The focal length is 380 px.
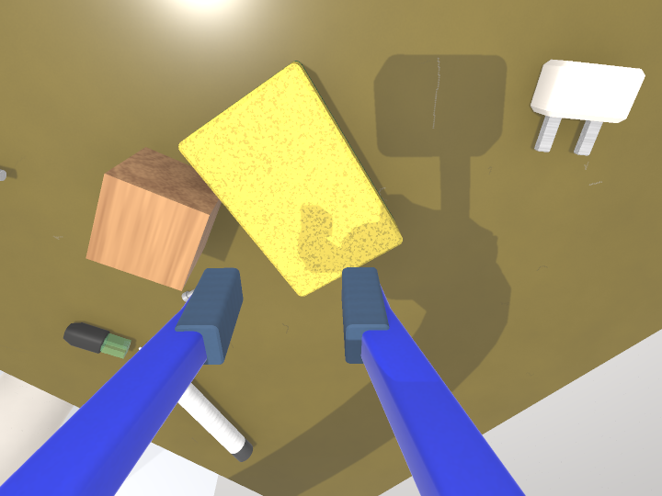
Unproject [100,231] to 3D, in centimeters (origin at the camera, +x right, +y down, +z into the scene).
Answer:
(-10.5, -0.7, 17.6)

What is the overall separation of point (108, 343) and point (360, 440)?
213mm

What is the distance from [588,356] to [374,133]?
23.9 cm

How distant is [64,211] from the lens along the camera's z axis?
0.716 feet

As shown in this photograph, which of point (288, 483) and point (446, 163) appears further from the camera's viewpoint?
point (288, 483)

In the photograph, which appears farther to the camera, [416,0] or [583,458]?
[583,458]

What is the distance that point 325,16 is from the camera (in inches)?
7.01

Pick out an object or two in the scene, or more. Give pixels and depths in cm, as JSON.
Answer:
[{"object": "sponge", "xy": [293, 181], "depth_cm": 18.6}, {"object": "cube", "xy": [153, 219], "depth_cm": 17.4}, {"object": "marker", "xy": [215, 422], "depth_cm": 28.9}, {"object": "plug", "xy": [583, 98], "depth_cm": 18.0}]

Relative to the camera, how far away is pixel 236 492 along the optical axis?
157.9 centimetres

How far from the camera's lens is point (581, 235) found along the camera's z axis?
0.786 feet

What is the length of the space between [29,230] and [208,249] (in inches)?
3.99

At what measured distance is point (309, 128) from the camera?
17.4 centimetres

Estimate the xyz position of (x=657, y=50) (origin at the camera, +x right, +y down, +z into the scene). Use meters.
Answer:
(0.162, -0.098, 0.191)

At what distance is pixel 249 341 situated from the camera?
269 mm

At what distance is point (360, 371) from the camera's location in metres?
0.29

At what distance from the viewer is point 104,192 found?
6.56 inches

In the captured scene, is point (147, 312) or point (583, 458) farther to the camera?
point (583, 458)

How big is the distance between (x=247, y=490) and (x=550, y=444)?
1.23 m
